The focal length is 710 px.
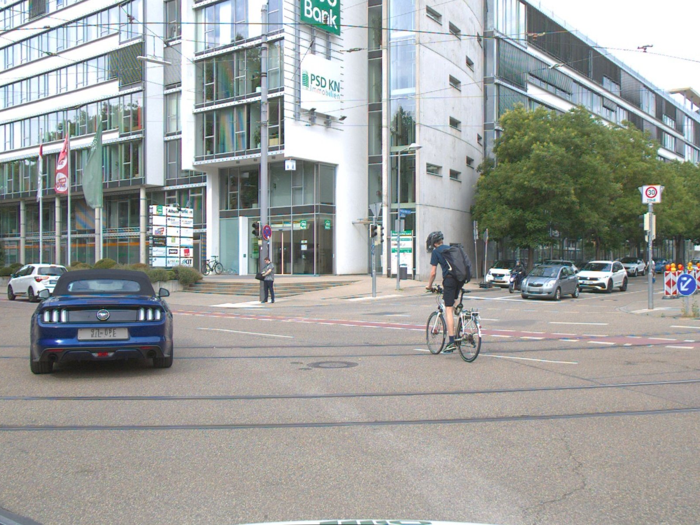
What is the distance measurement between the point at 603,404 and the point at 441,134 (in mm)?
35944

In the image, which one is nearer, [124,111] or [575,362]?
[575,362]

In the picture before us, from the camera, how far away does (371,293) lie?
33.6 m

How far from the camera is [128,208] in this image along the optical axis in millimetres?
52335

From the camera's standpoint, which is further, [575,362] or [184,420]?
[575,362]

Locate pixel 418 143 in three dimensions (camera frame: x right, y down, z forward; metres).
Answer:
(3.87, -6.39, 39.95)

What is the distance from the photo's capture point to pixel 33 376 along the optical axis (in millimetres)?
9327

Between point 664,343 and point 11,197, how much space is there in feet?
192

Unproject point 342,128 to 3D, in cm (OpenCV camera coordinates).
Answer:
(-44, -775, 4279)

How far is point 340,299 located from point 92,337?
73.3 ft

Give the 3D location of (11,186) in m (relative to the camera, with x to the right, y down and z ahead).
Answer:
(-29.97, -6.39, 62.07)

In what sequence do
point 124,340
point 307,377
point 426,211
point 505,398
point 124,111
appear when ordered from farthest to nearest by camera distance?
point 124,111, point 426,211, point 307,377, point 124,340, point 505,398

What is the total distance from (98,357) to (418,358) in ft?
16.1

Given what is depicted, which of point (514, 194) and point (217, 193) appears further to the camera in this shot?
point (217, 193)

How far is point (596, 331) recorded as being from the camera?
15729mm

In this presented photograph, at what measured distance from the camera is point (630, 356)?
11381 mm

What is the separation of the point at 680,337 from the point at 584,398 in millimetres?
7739

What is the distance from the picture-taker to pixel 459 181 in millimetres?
44843

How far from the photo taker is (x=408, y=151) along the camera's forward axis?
40.8m

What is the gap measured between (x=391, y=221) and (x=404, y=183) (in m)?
2.90

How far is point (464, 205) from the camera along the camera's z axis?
45.7 meters

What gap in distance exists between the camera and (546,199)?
43.2 m

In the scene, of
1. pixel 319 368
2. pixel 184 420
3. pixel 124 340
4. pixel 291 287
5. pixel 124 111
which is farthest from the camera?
pixel 124 111
